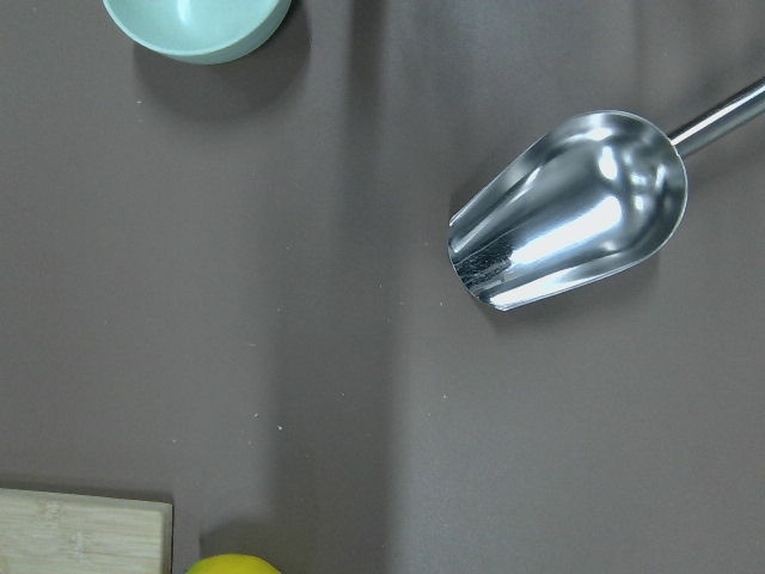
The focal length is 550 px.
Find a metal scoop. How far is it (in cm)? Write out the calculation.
Pixel: (574, 215)
Endpoints: (584, 115), (645, 260)
Span in the image = √((645 - 584)² + (260 - 115)²) = 157 px
Physical span ≈ 9.7 cm
Depth = focal length · physical span / span in the image = 550 · 9.7 / 157 = 34.0 cm
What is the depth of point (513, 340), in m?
0.38
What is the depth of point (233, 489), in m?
0.40
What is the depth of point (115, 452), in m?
0.41
